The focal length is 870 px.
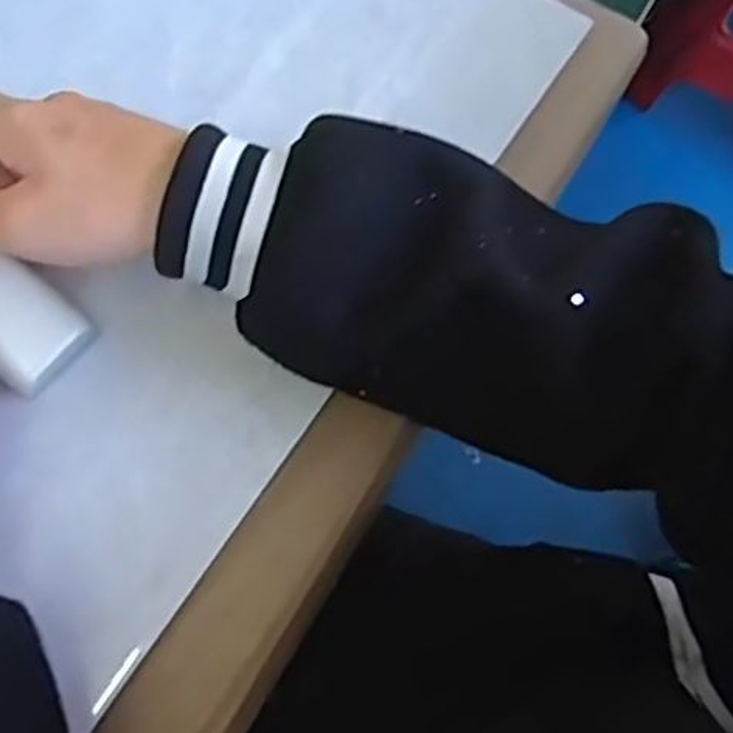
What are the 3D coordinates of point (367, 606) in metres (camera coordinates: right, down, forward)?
(-0.002, 0.134, 0.507)

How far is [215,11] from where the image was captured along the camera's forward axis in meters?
0.446

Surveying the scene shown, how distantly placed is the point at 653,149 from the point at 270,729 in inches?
46.17

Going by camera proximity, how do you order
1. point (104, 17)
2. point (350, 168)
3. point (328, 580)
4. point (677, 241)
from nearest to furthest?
point (350, 168), point (677, 241), point (328, 580), point (104, 17)

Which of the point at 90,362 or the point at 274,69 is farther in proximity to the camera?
the point at 274,69

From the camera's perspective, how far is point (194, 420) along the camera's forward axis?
376 millimetres

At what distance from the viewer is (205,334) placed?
38.2 centimetres

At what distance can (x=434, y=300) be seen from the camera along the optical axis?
0.305m

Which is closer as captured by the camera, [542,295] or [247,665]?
[542,295]

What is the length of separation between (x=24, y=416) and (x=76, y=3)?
0.751 ft

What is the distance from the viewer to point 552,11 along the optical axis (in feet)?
1.547

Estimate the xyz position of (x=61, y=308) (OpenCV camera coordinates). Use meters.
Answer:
(-0.132, -0.025, 0.360)

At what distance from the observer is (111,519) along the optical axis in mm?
355

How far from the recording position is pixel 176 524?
1.188 ft

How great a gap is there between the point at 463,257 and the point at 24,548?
20.4 centimetres

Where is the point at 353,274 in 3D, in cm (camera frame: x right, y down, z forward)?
(-0.6, -3.3, 31.0)

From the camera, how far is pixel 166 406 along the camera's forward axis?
1.231ft

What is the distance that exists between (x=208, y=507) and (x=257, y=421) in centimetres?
4.2

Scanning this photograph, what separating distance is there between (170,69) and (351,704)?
33.6cm

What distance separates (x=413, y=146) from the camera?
0.326 m

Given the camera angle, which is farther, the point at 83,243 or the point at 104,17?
the point at 104,17

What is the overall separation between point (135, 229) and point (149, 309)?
0.231 ft

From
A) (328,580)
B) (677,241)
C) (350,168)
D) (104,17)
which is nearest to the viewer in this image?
(350,168)
